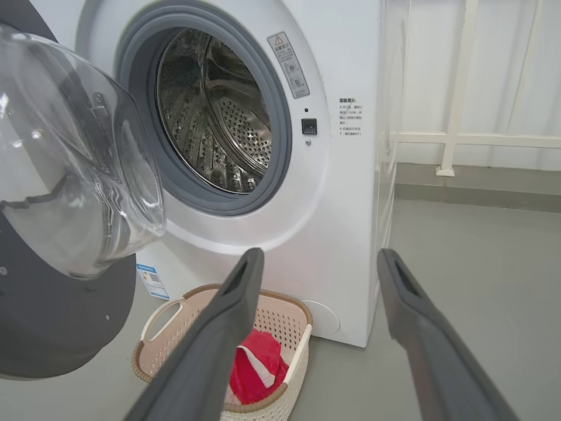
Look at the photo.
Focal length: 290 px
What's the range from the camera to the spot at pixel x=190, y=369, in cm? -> 6.0 cm
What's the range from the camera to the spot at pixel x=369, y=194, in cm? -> 41.4 cm
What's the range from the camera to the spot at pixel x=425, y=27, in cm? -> 114.9 cm
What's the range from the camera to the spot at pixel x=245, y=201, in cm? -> 53.6 cm
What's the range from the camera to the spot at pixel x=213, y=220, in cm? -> 60.1 cm
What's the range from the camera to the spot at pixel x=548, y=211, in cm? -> 99.3 cm
